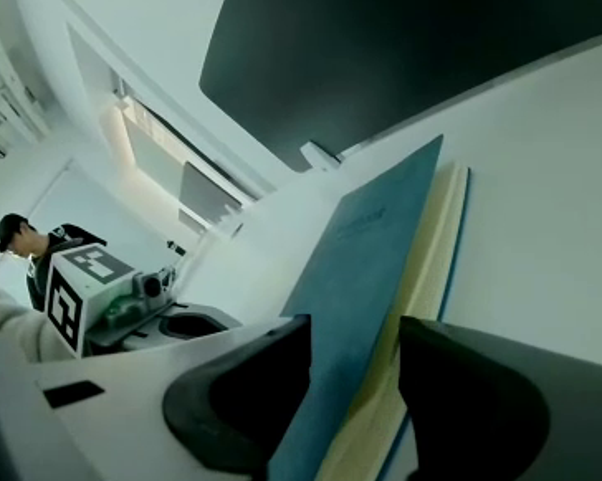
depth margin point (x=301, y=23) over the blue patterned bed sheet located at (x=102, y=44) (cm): no blue patterned bed sheet visible
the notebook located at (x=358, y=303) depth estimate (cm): 13.4
